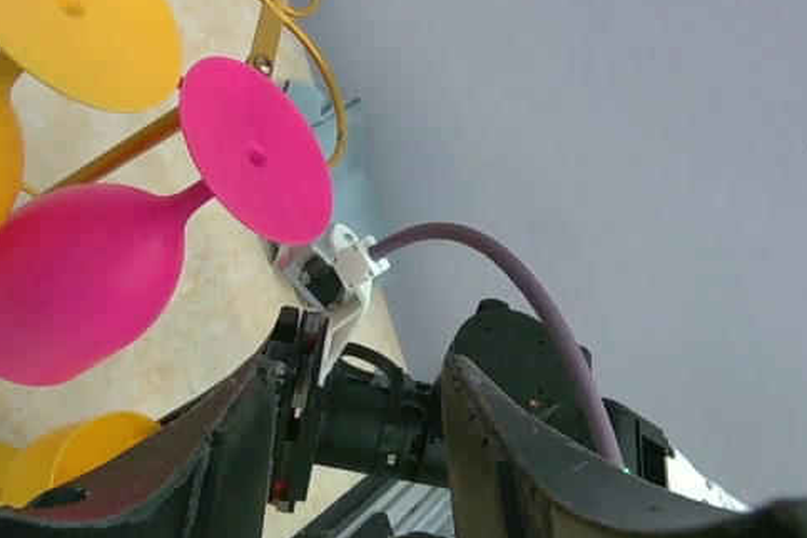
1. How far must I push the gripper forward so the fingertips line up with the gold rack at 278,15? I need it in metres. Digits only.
0.195
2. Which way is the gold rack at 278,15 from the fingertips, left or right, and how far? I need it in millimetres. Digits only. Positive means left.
37
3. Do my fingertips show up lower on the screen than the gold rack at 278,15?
yes
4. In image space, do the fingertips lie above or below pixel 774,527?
above
